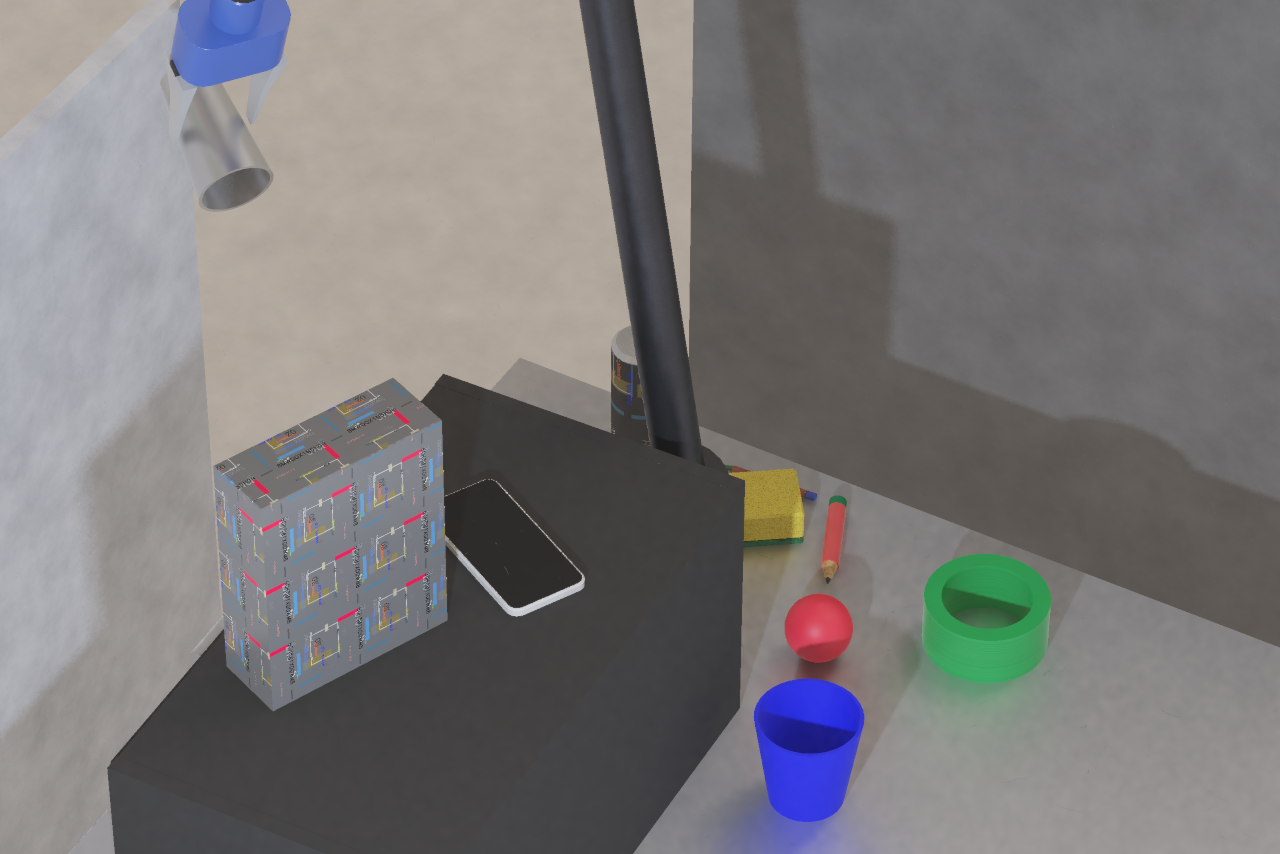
Depth estimate for the point at (815, 623), please. Measure in meters.
4.27 m
Tell which is farther away: the phone at (507, 549) or the point at (471, 115).
the point at (471, 115)
Find the distance between the cup at (220, 151) and the camera. Measure in meters.
4.28 m
Would the point at (215, 603) be more than 2 m from the camera in this shot?
yep
In the actual world, the cup at (220, 151) is how far from the marker at (833, 536)? Measure in meters.
0.61 m
Compute the norm of the vector from the point at (307, 837) to the ball at (818, 628). Measure in meters.
0.61 m
Where along the depth axis is the ball at (818, 628), counting from the camera? Measure in meters.
4.27 m
